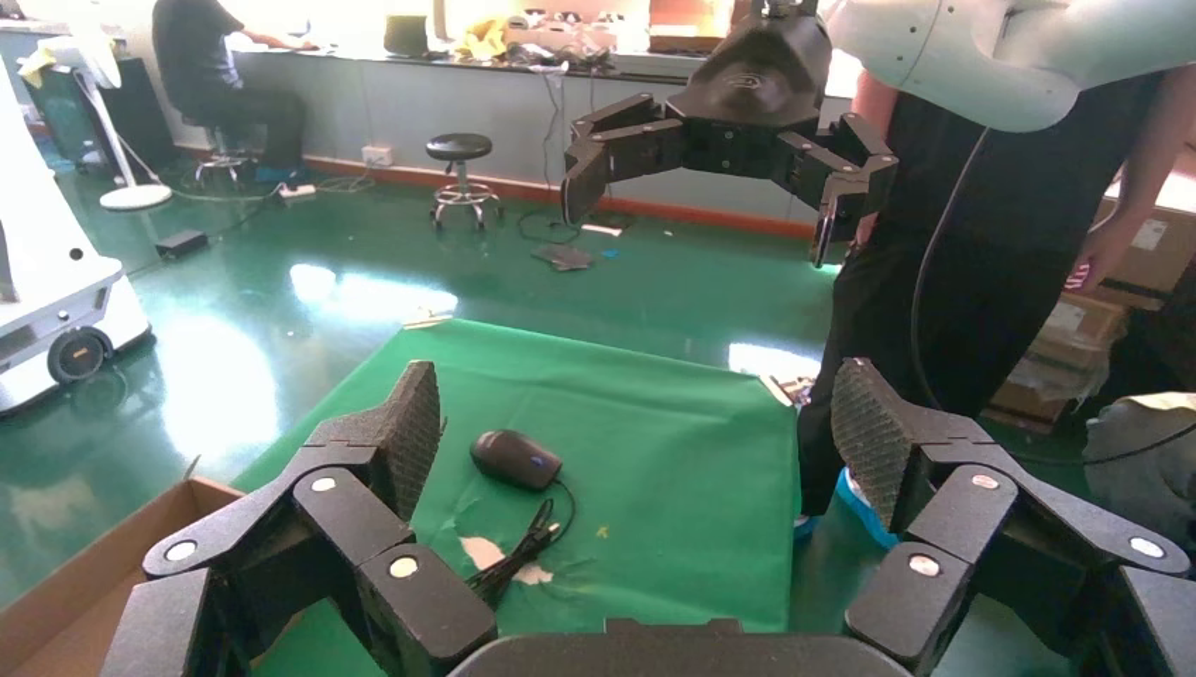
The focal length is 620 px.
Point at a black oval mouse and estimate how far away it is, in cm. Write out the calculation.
Location: (516, 459)
Edges: (474, 442), (557, 476)
Span in the image = √((557 − 474)² + (476 − 442)²) = 90 px
True span ≈ 10.0 cm
Distance from the camera = focal length × true span / span in the image = 620 × 10.0 / 90 = 68.9 cm
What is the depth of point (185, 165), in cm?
403.7
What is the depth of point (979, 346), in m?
0.834
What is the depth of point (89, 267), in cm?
203.0
